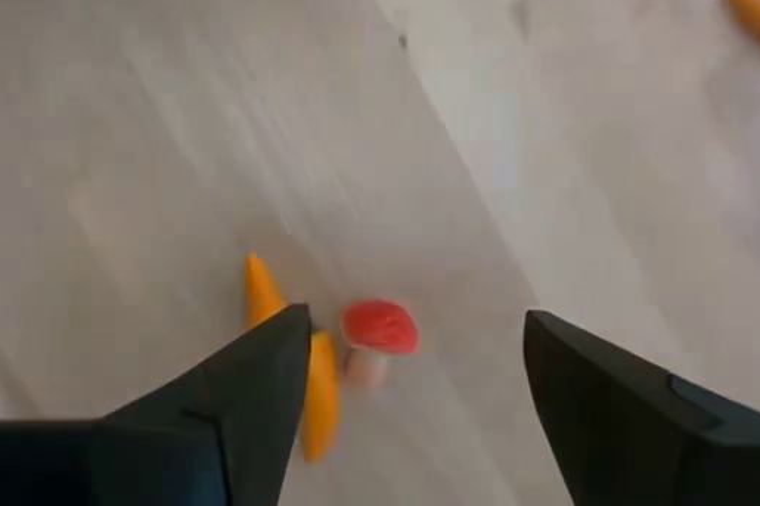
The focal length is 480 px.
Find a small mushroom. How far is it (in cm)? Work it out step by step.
Position in the image: (380, 329)
Edge pixels: (350, 345), (418, 340)
Apparent span = √((418 − 350)² + (345 − 340)²) = 68 px
True span ≈ 2.4 cm
Depth = focal length × true span ÷ apparent span = 480 × 2.4 ÷ 68 = 16.9 cm
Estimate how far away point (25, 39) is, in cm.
17.2
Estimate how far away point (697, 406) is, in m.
0.064
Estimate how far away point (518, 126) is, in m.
0.195
